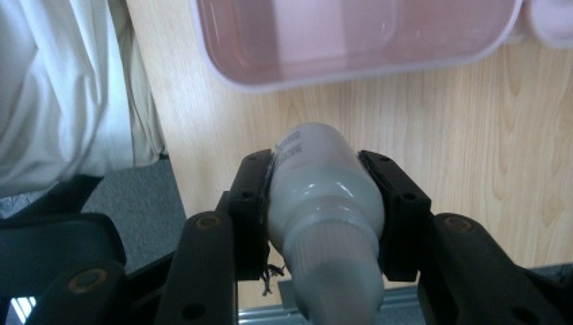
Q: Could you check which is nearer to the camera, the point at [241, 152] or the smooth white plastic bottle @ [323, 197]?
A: The smooth white plastic bottle @ [323, 197].
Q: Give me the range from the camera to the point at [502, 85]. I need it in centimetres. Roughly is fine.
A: 29 cm.
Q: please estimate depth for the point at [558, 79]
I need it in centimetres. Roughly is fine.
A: 29 cm.
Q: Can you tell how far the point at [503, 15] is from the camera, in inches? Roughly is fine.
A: 10 in.
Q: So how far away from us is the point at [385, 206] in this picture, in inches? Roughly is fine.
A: 3 in.
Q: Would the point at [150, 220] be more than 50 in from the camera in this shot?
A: No.
